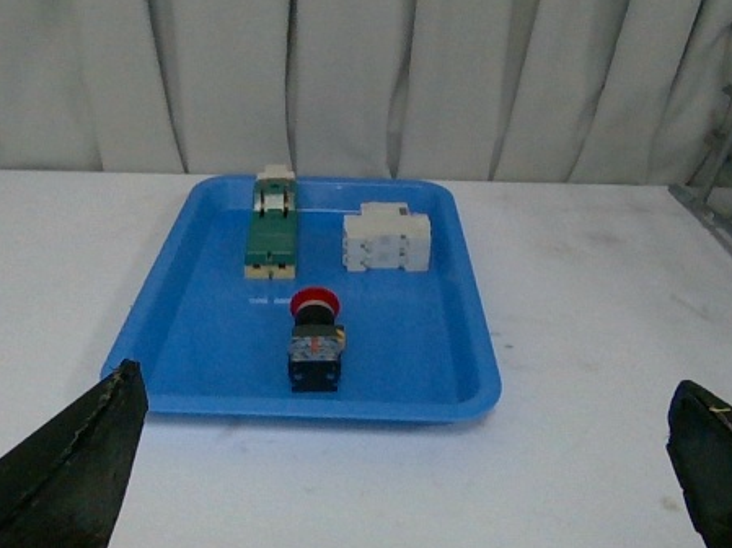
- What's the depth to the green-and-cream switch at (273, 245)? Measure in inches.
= 22.4
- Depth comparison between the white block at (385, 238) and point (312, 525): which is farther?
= white block at (385, 238)
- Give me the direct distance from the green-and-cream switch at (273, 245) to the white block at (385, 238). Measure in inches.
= 4.0
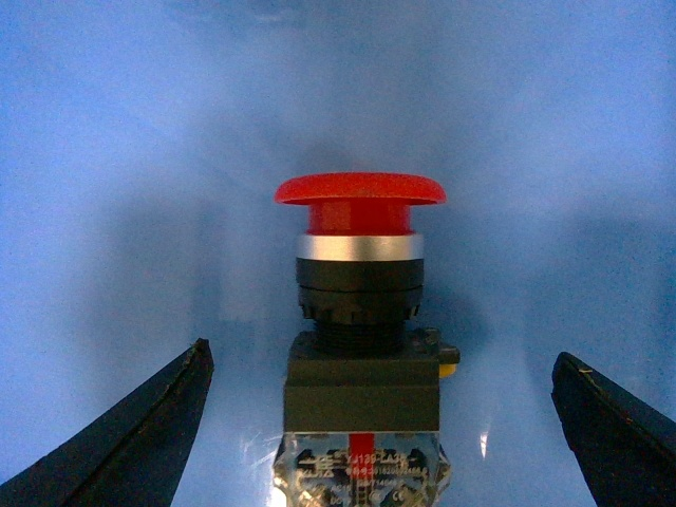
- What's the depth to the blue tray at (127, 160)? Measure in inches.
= 4.7
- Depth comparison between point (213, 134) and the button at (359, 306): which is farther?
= point (213, 134)
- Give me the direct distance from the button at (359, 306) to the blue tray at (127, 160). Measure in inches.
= 3.2
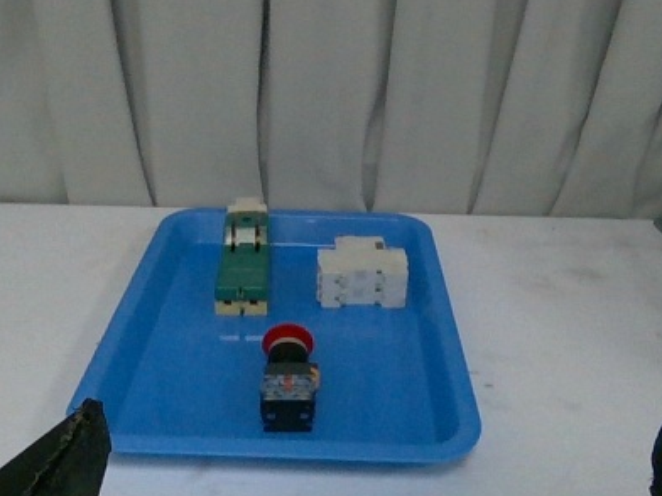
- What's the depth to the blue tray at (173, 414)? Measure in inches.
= 18.4
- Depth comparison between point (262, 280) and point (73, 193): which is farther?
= point (73, 193)
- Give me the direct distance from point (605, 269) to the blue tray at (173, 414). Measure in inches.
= 17.3
